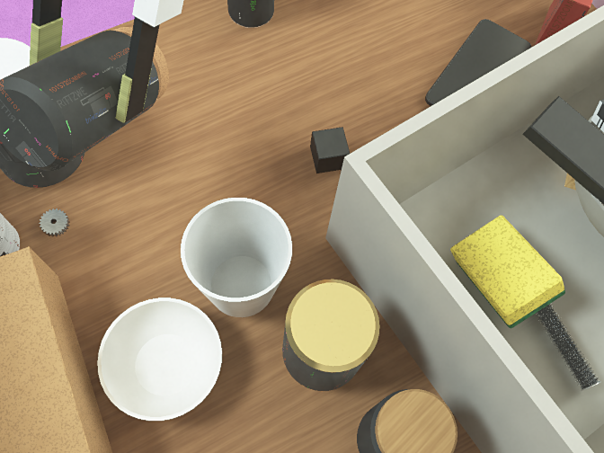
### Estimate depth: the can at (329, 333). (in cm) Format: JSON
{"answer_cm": 49.4}

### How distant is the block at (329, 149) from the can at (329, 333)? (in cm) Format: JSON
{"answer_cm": 21.9}

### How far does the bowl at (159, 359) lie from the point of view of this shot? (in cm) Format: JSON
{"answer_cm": 58.4}

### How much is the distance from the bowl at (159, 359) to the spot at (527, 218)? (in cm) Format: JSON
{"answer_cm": 39.1}

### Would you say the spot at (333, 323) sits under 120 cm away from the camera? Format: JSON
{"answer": true}

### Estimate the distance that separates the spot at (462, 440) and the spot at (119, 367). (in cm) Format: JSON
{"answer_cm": 31.4}

